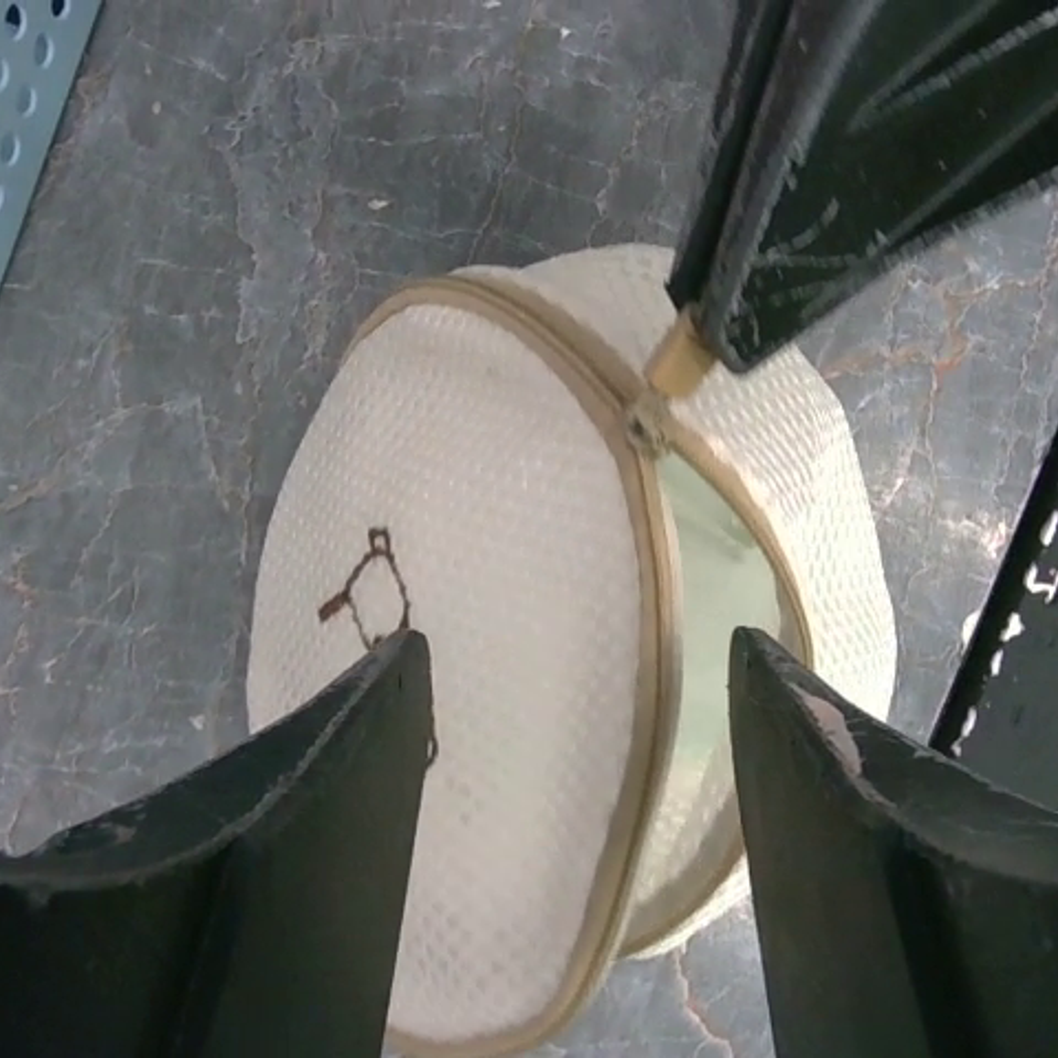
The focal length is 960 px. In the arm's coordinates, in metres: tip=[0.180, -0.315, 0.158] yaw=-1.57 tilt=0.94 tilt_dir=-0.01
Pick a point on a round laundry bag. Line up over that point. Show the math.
Round laundry bag: pixel (530, 512)
Going straight down, the gripper lands at: (575, 648)
Gap right in the picture ≈ -0.008 m
Gap up in the picture ≈ 0.023 m
Picture right, in the arm's axes = (cos(yaw), sin(yaw)) = (cos(-1.57), sin(-1.57)) = (0.001, -1.000)
Picture up, in the arm's axes = (-sin(yaw), cos(yaw)) = (1.000, 0.001)
Move = gap right × picture right + gap up × picture up = -0.008 × (0.001, -1.000) + 0.023 × (1.000, 0.001) = (0.023, 0.008) m
Target = tip + move = (0.180, -0.315) + (0.023, 0.008) = (0.203, -0.307) m
Distance to move = √(0.023² + 0.008²) = 0.024 m
Lined up before moving (within 0.02 m)? 0.024 ≥ 0.02, so no
